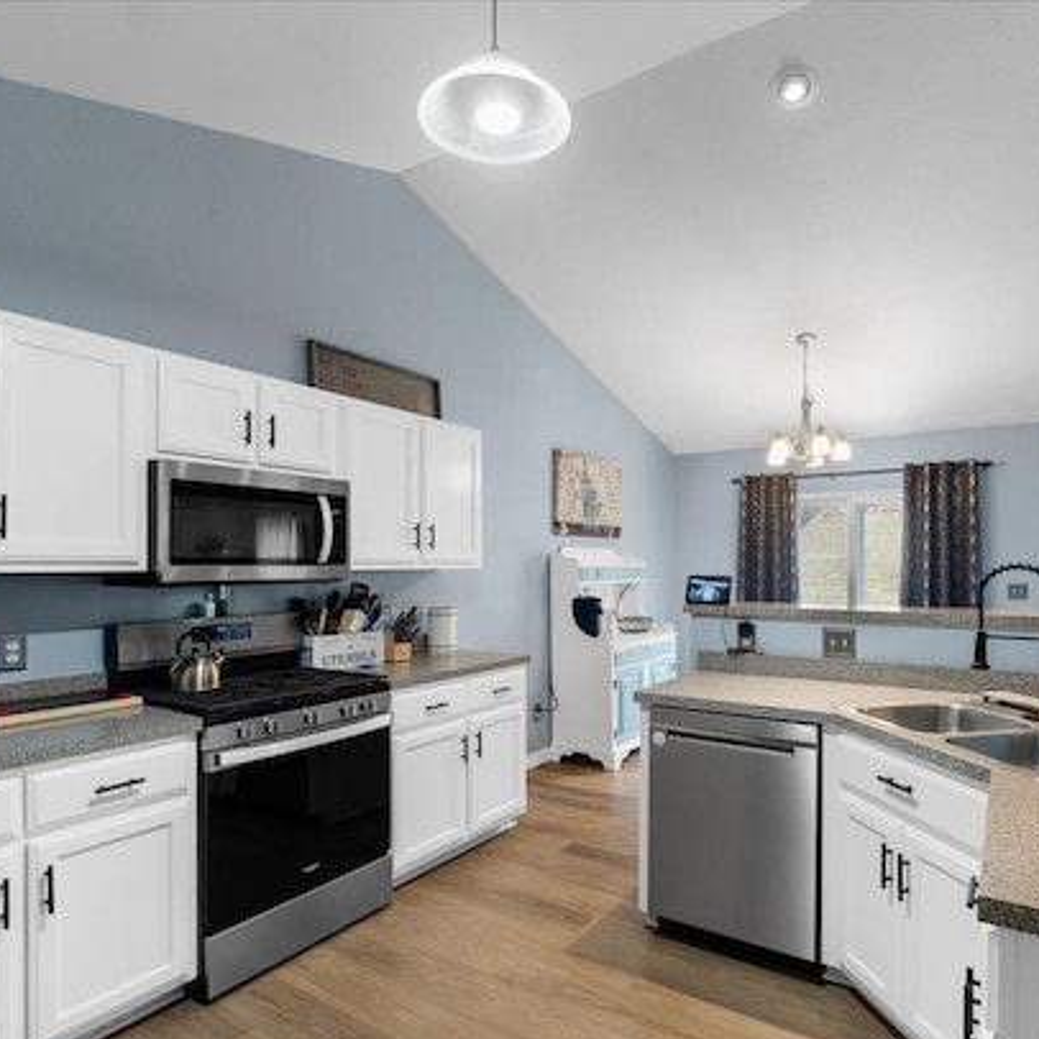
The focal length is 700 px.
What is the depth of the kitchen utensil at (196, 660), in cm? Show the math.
Endpoints: (196, 628), (196, 693)
Real span ≈ 23.5 cm
Span in pixels = 693 − 628 = 65 px
Depth = focal length × real span ÷ span in pixels = 700 × 23.5 ÷ 65 = 253.1 cm
